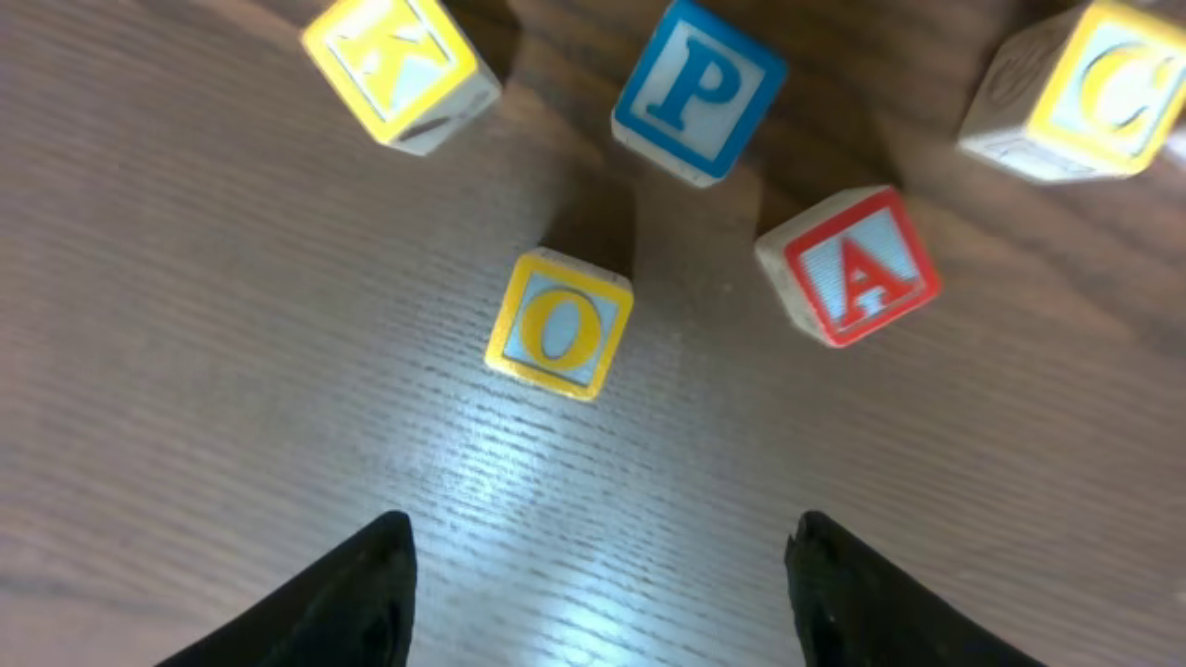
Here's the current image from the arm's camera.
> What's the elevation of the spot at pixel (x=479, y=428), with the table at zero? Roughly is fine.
Its height is 0 mm.
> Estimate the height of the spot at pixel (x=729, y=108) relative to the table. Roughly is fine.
It's 31 mm up.
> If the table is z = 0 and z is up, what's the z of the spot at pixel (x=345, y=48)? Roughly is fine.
It's 31 mm up.
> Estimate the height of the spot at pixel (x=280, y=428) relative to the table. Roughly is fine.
Its height is 0 mm.
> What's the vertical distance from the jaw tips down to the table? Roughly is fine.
I'd estimate 87 mm.
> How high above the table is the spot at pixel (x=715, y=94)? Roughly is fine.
Its height is 31 mm.
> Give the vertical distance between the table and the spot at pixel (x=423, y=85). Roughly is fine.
It's 31 mm up.
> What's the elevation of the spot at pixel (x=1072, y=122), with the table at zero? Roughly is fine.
Its height is 31 mm.
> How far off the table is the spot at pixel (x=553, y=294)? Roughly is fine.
Its height is 30 mm.
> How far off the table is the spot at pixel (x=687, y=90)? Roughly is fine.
It's 31 mm up.
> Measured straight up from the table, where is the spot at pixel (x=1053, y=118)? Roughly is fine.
It's 30 mm up.
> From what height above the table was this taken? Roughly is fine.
The camera is at 174 mm.
